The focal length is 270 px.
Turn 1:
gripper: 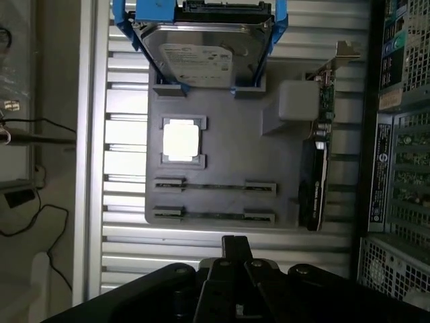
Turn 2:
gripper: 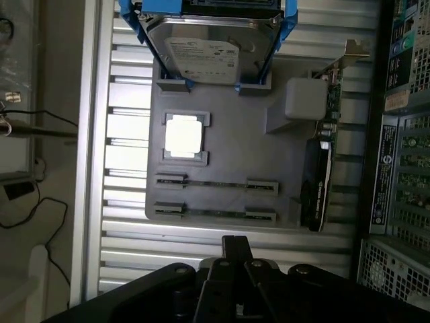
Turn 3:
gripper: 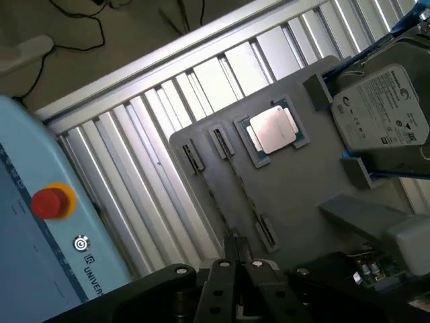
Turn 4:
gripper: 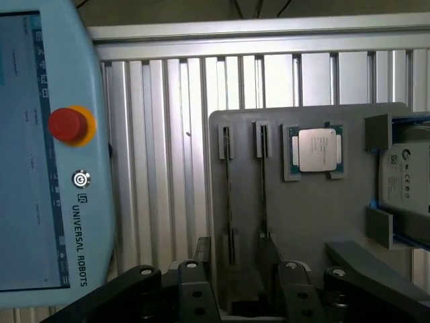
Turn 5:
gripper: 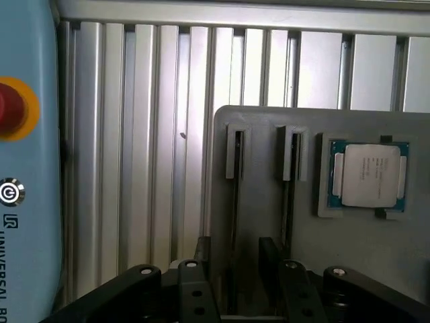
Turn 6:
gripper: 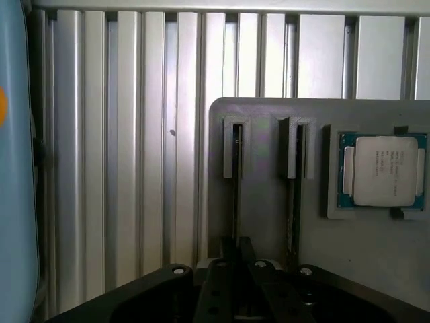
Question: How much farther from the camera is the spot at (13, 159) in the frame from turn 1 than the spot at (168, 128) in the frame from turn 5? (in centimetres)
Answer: 91.1 centimeters

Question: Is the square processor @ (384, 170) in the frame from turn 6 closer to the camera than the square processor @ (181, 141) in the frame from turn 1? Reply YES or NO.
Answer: YES

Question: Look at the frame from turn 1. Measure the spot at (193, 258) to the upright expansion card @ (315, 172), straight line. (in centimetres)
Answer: Roughly 19.2 centimeters

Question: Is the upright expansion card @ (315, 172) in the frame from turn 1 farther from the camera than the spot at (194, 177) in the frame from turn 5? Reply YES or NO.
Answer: YES

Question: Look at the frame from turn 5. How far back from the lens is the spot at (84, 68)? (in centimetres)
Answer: Roughly 19.6 centimeters

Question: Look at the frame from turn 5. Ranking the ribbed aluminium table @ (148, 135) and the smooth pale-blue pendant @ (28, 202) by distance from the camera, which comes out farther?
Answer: The ribbed aluminium table

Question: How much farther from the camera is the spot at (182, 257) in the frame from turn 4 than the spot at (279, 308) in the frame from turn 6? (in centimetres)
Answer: 21.6 centimeters

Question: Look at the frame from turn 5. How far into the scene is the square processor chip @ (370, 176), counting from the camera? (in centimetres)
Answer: Roughly 17.6 centimeters

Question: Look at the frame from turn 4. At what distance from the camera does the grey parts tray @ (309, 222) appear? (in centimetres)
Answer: Roughly 27.9 centimeters

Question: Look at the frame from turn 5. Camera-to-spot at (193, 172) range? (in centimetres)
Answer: Roughly 20.0 centimeters

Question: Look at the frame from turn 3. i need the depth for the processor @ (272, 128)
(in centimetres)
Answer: Roughly 27.9 centimeters

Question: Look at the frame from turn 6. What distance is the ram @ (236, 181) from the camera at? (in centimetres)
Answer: Roughly 16.7 centimeters

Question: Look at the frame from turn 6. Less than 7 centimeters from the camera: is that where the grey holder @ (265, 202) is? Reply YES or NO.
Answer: NO

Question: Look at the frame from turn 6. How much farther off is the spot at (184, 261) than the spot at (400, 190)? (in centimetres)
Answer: Roughly 2.5 centimeters

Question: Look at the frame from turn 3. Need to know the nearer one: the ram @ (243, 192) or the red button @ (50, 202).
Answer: The red button

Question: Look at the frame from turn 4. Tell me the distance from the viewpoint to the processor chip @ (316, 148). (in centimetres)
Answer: Roughly 26.2 centimeters

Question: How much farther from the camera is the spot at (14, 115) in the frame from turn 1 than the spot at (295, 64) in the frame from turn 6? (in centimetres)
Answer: 88.5 centimeters

